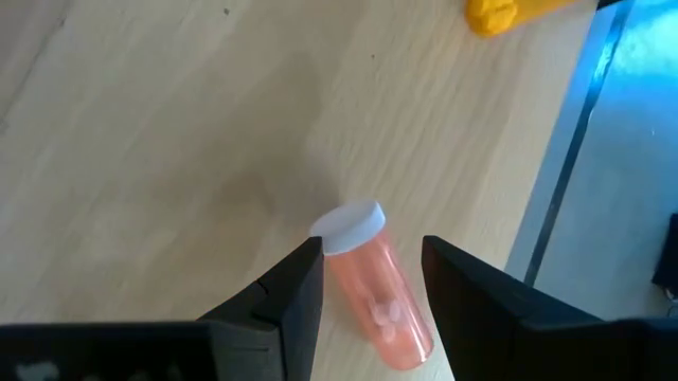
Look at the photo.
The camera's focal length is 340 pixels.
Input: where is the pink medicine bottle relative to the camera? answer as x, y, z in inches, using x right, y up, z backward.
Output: (0.2, -1.0, -4.9)
